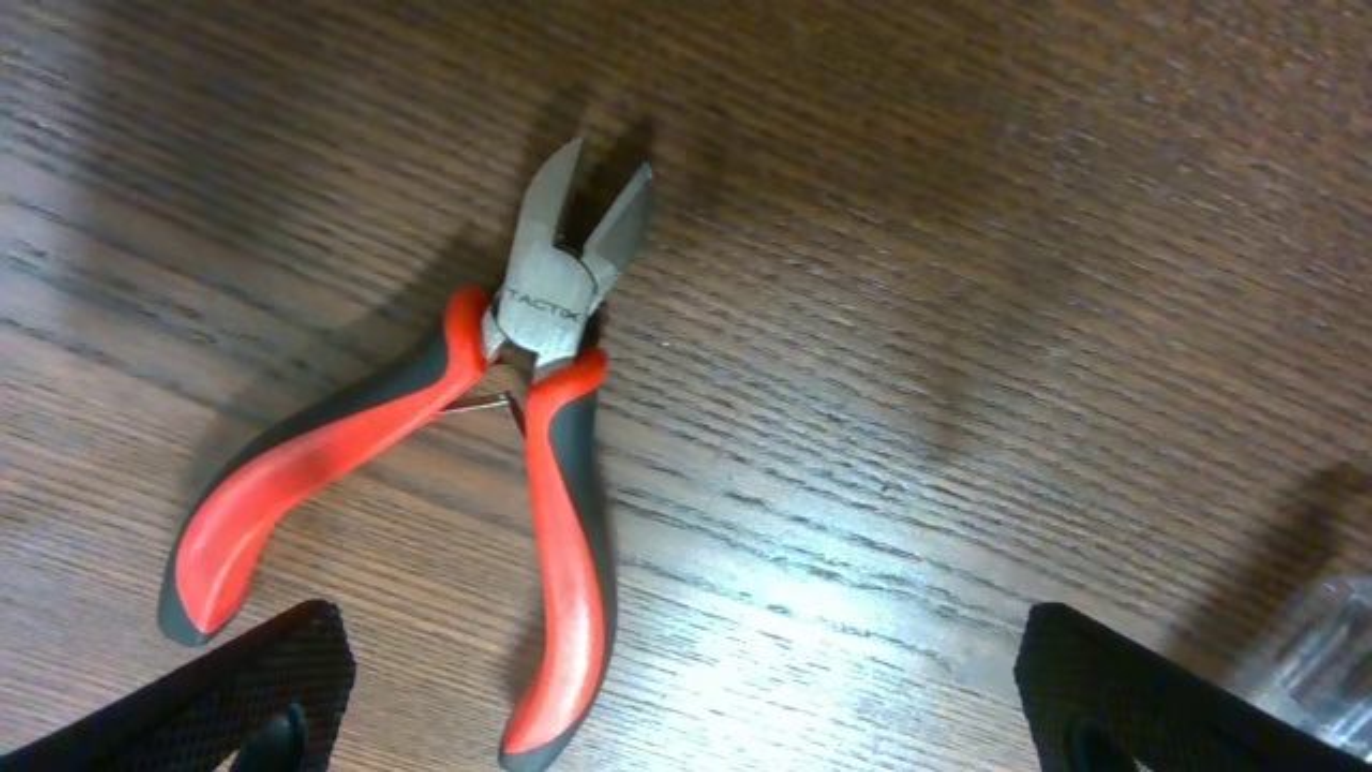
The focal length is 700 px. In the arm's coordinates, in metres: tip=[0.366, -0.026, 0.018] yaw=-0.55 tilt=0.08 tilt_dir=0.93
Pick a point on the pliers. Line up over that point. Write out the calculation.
Pliers: pixel (316, 447)
Where the gripper would land: (678, 526)
Error right in the picture ≈ -0.055 m
Error up in the picture ≈ 0.020 m
Picture right, in the arm's axes = (cos(yaw), sin(yaw)) = (cos(-0.55), sin(-0.55)) = (0.853, -0.523)
Picture up, in the arm's axes = (-sin(yaw), cos(yaw)) = (0.523, 0.853)
Move = error right × picture right + error up × picture up = -0.055 × (0.853, -0.523) + 0.020 × (0.523, 0.853) = (-0.036, 0.046) m
Goal = tip + move = (0.366, -0.026) + (-0.036, 0.046) = (0.330, 0.020) m
Distance to move = √((-0.036)² + 0.046²) = 0.058 m
Lined up before moving (within 0.02 m)? 0.058 ≥ 0.02, so no
